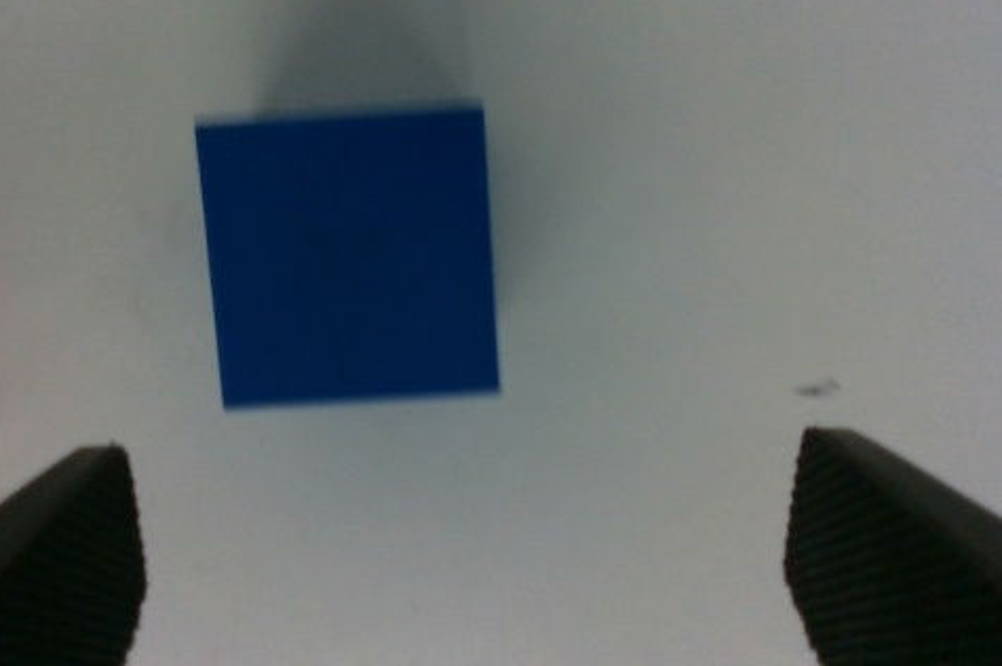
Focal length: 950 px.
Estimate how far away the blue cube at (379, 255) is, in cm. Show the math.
Physical size ≈ 4.9 cm
Edges: (211, 266), (491, 248)
Size in the image = √((491 − 211)² + (266 − 248)²) = 281 px
Depth = focal length × physical size / size in the image = 950 × 4.9 / 281 = 16.6 cm
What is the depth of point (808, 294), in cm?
21.4
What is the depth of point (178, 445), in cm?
21.3
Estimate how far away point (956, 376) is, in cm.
21.7
